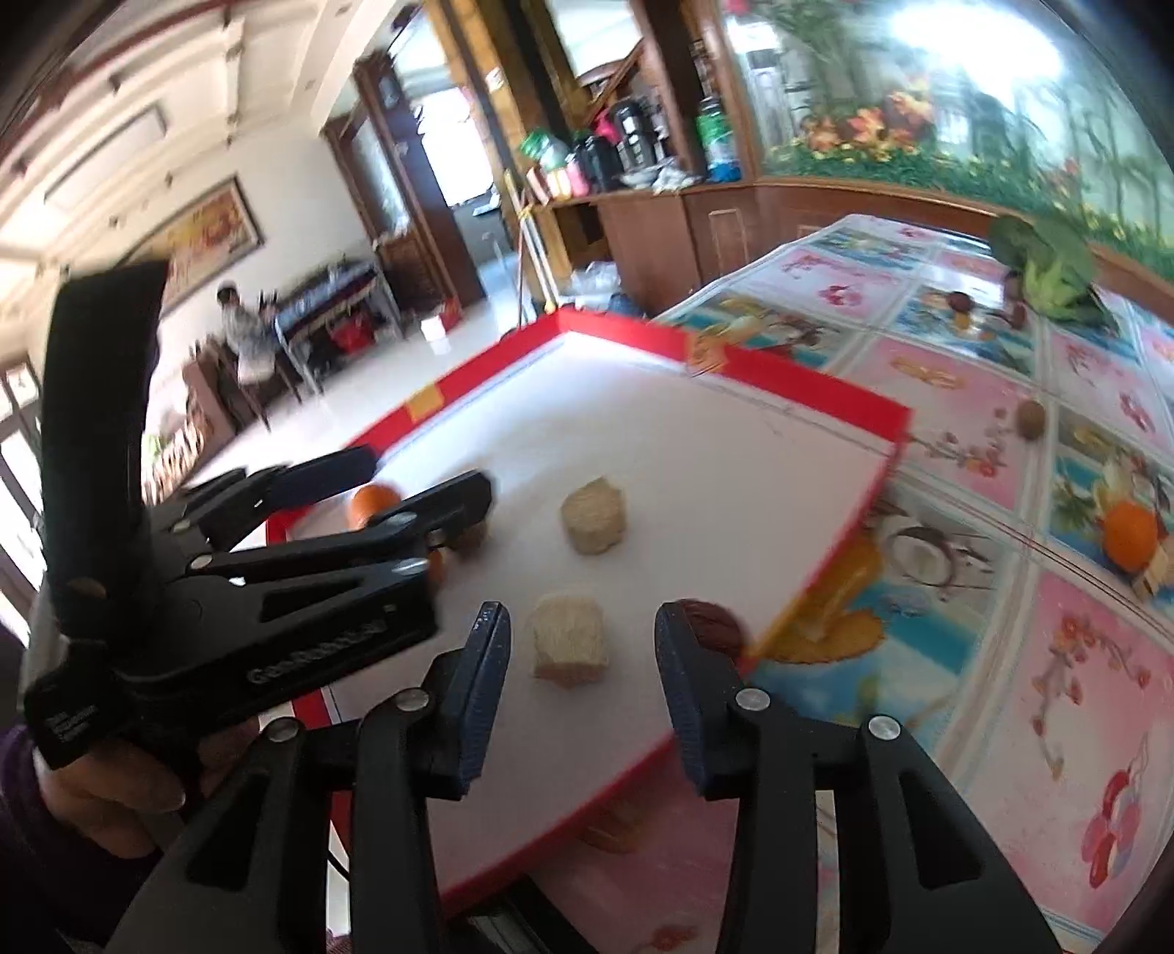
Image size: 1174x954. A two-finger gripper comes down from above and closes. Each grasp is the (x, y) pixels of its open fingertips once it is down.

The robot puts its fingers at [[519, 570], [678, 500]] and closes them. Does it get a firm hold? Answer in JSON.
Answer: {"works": true}

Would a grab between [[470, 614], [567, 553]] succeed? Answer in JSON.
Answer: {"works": false, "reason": "misses"}

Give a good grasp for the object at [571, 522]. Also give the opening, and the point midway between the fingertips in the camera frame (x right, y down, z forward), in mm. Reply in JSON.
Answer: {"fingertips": [[544, 550], [653, 516]], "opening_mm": 46, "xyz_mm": [7, 15, 182]}

